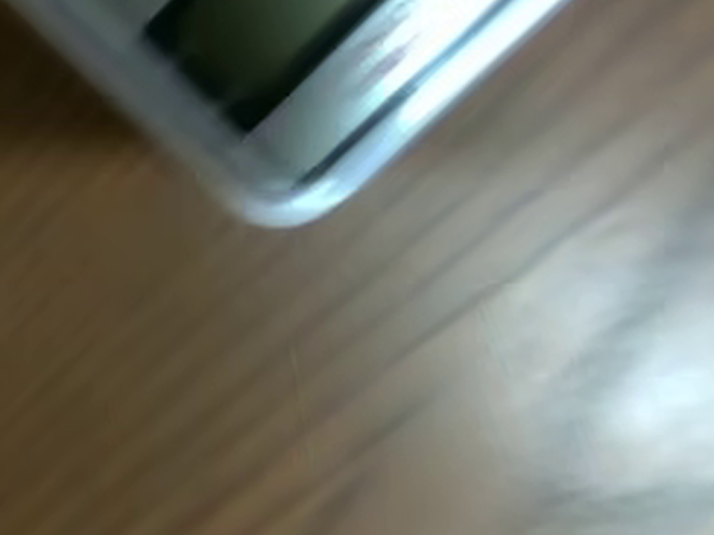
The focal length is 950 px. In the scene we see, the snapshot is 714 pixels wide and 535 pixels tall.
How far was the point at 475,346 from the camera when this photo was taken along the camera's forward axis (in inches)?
7.68

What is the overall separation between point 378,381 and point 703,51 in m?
0.089

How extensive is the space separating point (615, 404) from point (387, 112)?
8.1 centimetres

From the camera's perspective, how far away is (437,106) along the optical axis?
0.545 ft

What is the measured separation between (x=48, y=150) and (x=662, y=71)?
11.7 centimetres

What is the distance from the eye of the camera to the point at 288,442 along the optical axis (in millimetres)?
200

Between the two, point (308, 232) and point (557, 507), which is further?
point (557, 507)

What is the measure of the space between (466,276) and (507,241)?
0.011 m

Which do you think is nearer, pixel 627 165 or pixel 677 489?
pixel 627 165

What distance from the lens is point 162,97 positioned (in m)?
0.159

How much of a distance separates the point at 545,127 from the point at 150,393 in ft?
0.313

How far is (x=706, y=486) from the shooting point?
0.677ft

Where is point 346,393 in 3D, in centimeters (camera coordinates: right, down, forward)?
(-0.2, 2.6, 19.7)

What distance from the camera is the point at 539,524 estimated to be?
20.8 cm

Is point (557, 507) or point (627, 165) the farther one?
point (557, 507)

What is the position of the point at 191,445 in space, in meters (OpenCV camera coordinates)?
(-0.035, 0.038, 0.199)

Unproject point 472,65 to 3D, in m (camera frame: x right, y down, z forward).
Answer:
(0.019, -0.035, 0.164)

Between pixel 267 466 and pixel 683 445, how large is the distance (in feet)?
0.286

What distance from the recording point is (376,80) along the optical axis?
0.534ft

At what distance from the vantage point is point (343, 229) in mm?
187

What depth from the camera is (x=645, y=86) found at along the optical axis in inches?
7.11
